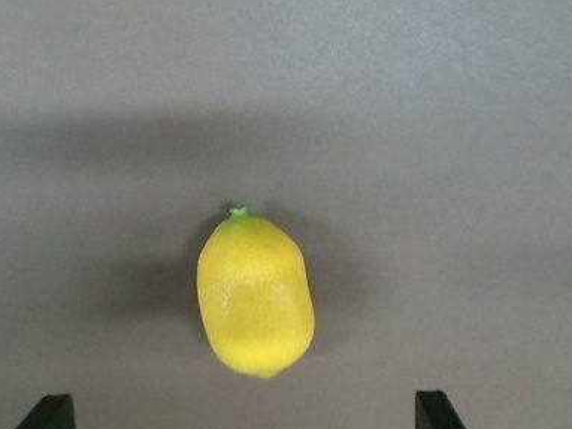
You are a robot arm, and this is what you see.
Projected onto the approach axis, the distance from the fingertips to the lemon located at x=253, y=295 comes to 12.5 centimetres.
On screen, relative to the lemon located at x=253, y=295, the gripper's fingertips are lower.
